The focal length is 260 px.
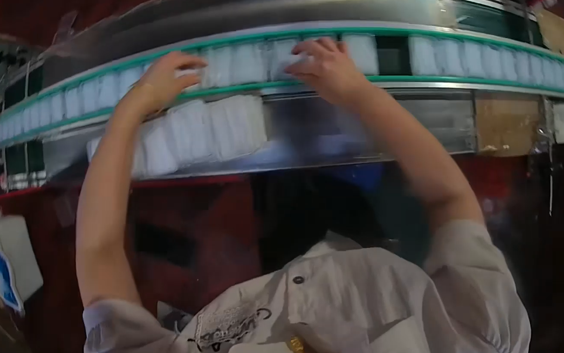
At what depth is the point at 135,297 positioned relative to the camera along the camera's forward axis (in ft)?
0.844

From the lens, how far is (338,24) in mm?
400

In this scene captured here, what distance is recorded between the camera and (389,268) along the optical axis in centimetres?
23.3

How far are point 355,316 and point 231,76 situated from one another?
0.400 m

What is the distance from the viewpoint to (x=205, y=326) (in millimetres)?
233

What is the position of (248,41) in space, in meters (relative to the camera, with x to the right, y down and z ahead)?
(-0.058, -0.231, 0.410)

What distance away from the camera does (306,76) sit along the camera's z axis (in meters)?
0.370

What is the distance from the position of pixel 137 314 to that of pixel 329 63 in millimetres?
399

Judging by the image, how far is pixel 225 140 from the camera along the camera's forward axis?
1.179 feet

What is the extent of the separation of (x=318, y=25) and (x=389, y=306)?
43.1cm

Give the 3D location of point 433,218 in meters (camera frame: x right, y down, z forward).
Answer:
(0.197, 0.058, 0.301)

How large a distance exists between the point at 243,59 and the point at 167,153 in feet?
0.665

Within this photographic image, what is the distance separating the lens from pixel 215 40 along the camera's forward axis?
407 mm

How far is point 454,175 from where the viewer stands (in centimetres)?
29.0

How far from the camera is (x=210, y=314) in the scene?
25.1cm

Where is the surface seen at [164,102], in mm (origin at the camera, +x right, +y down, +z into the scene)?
(-156, -96, 315)
